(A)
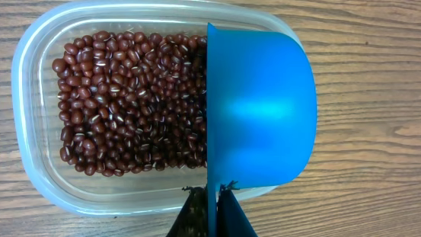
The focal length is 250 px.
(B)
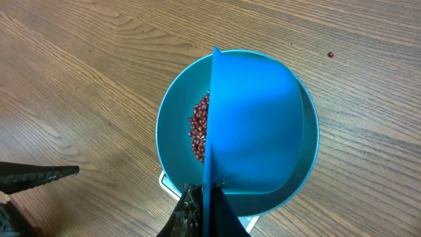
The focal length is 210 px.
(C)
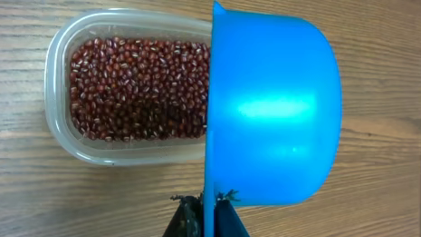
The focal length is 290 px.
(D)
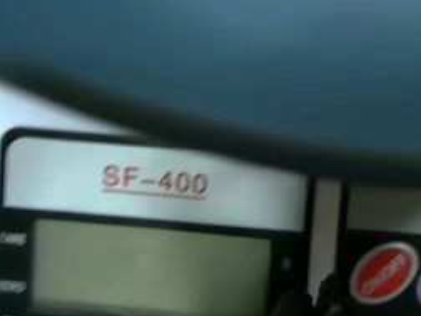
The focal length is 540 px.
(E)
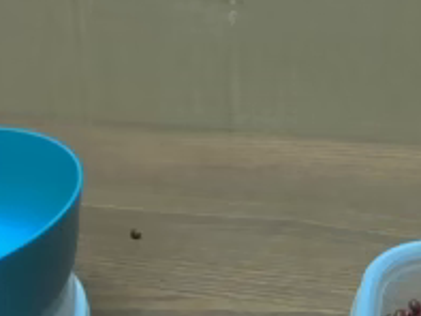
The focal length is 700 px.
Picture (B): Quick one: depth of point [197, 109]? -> ~28.0cm.
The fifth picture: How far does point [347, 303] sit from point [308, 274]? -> ~3.8cm.
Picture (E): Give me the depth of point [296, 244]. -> ~47.4cm.
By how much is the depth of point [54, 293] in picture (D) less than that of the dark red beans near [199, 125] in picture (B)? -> 14.5cm.
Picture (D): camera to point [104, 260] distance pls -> ~12.4cm.
